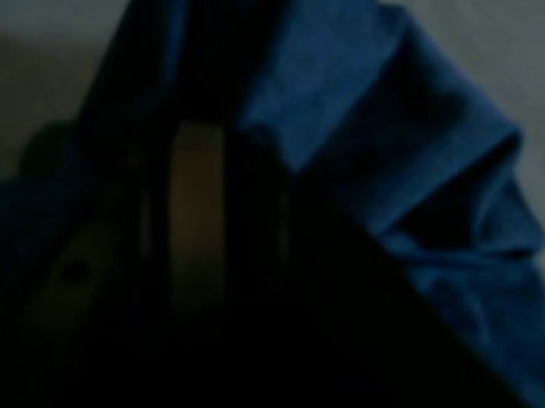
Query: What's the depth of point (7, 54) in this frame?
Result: around 6.5 inches
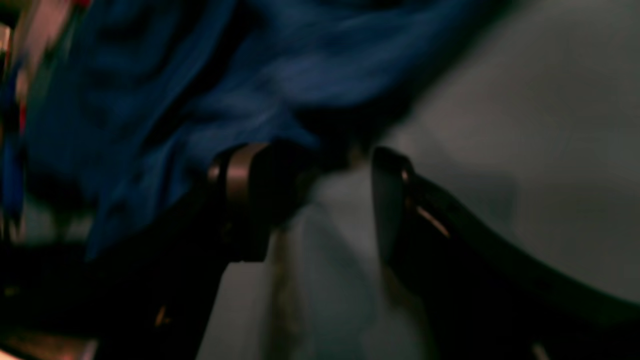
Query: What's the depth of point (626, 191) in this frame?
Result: around 3.1 inches
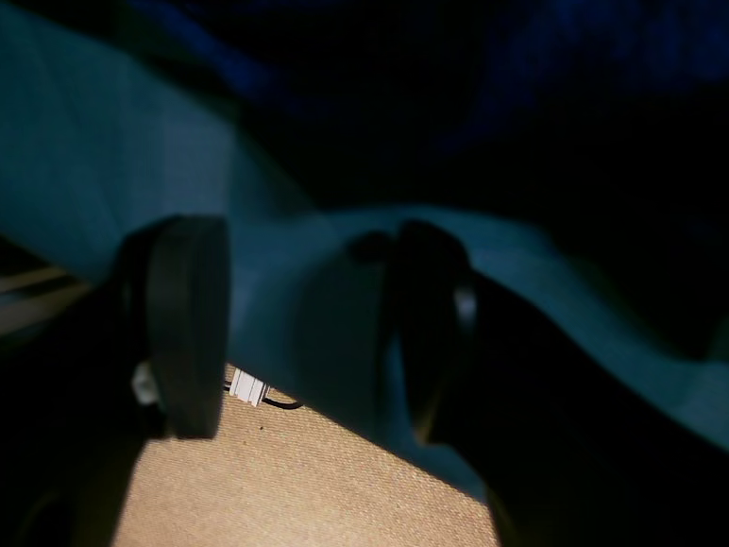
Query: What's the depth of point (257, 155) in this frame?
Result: around 5.0 inches
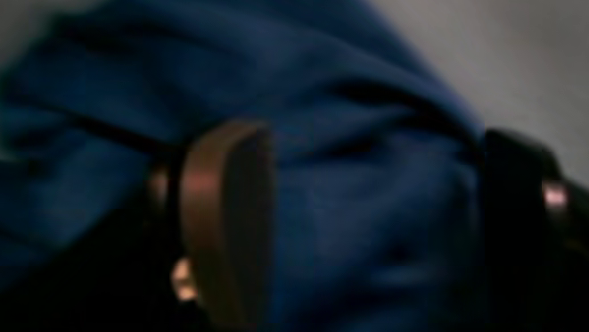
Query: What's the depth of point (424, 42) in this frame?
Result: around 5.9 inches
